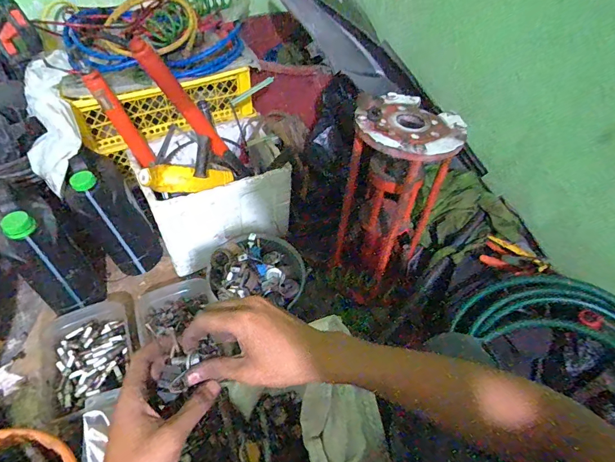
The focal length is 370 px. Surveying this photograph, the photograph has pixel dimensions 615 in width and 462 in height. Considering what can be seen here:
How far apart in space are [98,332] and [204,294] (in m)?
0.241

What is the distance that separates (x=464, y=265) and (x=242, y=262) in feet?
1.681

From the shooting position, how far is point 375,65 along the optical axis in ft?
3.045

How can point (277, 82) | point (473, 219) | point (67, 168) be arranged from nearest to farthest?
point (67, 168) → point (473, 219) → point (277, 82)

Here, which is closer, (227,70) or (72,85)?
(72,85)

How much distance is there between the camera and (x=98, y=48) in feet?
2.786

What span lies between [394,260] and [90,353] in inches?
27.61

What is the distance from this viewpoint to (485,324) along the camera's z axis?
82.5cm

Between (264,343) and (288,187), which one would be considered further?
(288,187)

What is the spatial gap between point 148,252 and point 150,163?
0.231 m

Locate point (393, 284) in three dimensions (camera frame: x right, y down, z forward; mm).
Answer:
(209, 129, 899)

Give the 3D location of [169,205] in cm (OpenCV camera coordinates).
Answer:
(-29.6, -5.4, 79.6)

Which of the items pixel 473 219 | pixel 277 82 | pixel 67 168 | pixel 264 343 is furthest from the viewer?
pixel 277 82

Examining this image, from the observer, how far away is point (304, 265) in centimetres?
92.6

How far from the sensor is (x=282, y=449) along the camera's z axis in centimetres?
69.8

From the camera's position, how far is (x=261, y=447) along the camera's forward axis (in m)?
0.687

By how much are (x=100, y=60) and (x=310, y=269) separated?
2.288ft

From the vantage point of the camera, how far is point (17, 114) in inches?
31.19

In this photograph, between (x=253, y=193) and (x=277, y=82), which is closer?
(x=253, y=193)

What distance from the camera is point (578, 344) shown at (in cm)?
73.0

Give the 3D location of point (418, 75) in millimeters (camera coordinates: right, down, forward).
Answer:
(313, -440, 1046)

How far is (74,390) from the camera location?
746 millimetres

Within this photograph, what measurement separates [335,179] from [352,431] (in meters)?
0.539
